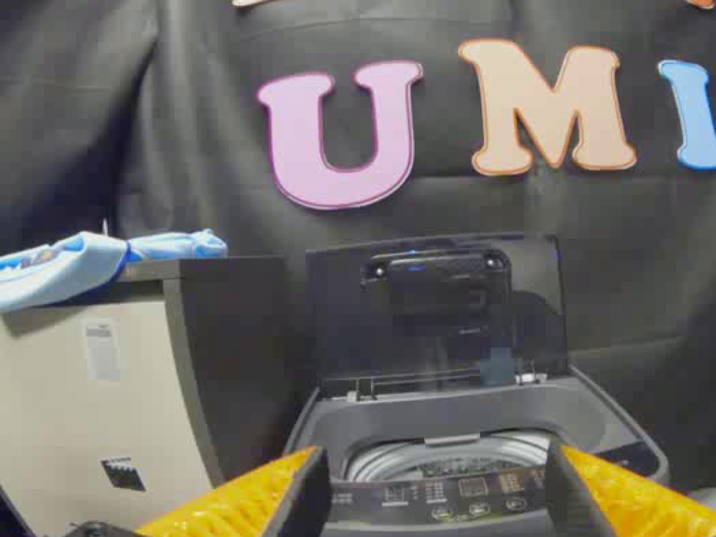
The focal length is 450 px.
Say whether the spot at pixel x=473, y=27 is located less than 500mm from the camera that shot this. no
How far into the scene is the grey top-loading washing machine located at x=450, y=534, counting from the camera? roughly 290mm
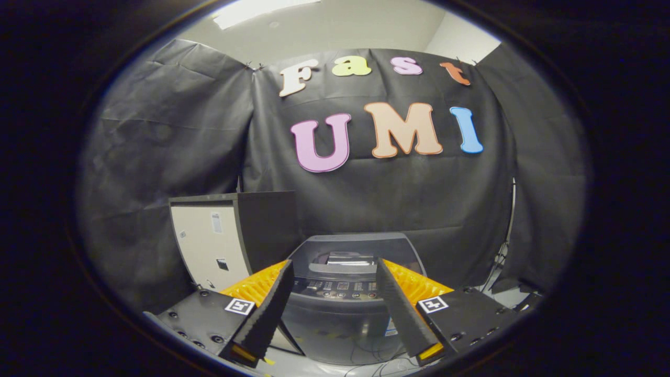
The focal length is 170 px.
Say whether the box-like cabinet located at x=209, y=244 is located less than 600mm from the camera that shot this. yes
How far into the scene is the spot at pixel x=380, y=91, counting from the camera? roughly 684mm
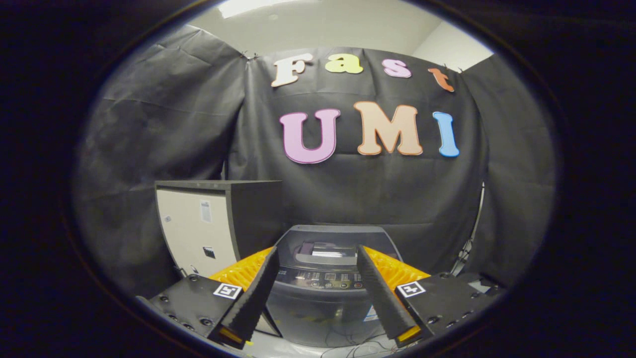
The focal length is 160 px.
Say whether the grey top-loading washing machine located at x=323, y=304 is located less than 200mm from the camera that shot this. no
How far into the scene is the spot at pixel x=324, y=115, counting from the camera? roughly 721mm
